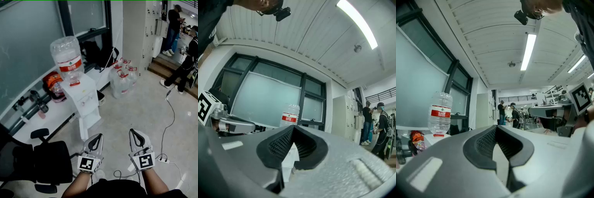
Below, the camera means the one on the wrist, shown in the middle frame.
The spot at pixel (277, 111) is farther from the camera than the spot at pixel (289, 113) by 0.61 meters.
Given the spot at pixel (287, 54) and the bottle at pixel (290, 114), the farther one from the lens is the spot at pixel (287, 54).
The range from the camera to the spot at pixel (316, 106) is 1.82 meters.
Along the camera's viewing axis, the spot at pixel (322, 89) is 2.13 meters out.
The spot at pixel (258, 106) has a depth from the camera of 1.19 meters.
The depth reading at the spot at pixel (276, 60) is 1.51 meters.
